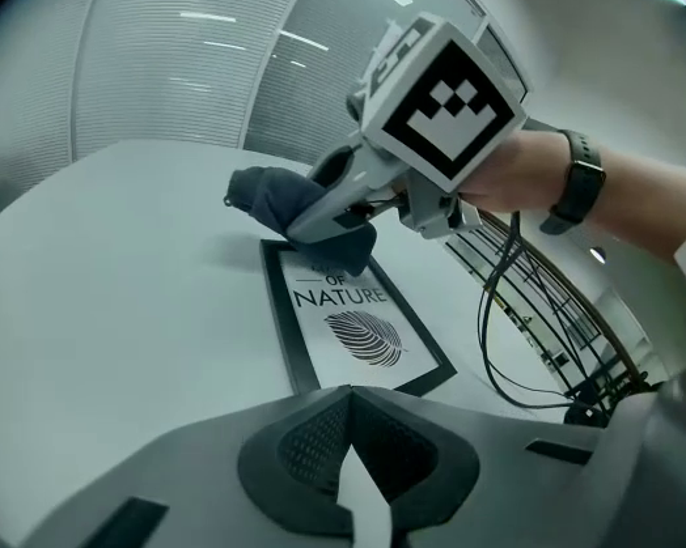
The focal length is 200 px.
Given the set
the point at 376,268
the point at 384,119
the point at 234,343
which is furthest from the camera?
the point at 376,268

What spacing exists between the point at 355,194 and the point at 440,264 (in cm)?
35.9

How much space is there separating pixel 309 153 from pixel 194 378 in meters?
1.37

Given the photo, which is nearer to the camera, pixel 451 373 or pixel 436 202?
pixel 436 202

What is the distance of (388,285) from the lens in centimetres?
23.3

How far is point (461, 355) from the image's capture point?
204 mm

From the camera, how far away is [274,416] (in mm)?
61

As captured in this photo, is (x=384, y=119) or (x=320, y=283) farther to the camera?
(x=320, y=283)

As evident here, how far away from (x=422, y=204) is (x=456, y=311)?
227 mm

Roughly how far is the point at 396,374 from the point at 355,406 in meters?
0.07

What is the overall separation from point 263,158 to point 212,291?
0.58 m

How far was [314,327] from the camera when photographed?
0.15 metres

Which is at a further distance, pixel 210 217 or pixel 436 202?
pixel 210 217

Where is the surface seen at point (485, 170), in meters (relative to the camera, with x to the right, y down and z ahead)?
(0.089, -0.068, 0.103)

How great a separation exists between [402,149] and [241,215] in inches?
8.48

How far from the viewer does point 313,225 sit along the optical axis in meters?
0.17

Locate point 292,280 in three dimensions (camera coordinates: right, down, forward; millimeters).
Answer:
(-46, 6, 177)

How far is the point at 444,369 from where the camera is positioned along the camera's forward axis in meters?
0.17

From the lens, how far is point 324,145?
3.830 ft

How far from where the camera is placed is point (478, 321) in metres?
0.29

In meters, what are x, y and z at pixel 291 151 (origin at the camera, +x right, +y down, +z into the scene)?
(-0.319, -0.763, 1.119)

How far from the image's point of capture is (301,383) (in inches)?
4.20

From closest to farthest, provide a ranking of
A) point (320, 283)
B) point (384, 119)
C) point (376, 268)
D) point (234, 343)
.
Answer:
point (384, 119), point (234, 343), point (320, 283), point (376, 268)
